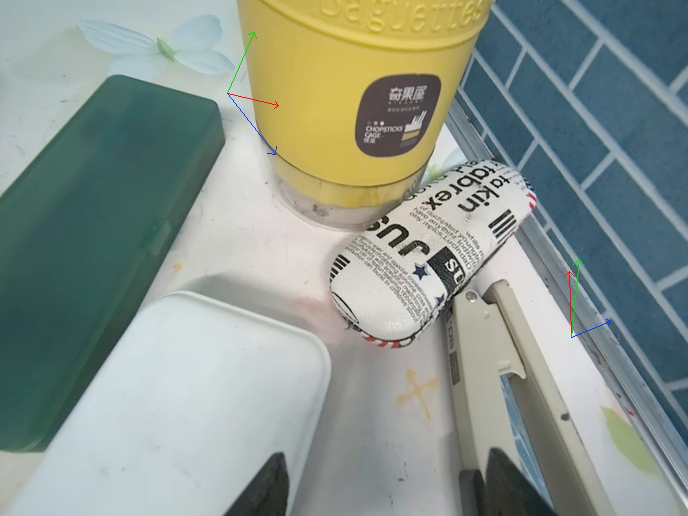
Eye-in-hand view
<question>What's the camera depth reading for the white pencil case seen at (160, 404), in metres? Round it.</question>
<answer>0.14 m</answer>
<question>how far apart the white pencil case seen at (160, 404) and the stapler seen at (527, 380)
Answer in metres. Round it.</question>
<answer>0.17 m</answer>
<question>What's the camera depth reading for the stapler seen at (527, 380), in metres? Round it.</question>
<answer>0.15 m</answer>
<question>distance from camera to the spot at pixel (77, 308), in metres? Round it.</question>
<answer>0.16 m</answer>
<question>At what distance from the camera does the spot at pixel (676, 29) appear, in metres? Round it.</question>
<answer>0.19 m</answer>
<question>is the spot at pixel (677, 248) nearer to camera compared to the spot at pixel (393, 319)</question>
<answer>no</answer>
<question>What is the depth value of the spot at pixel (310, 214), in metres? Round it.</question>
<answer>0.22 m</answer>
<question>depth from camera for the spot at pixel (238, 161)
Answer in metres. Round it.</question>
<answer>0.25 m</answer>
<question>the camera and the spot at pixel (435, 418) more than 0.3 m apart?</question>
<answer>no</answer>
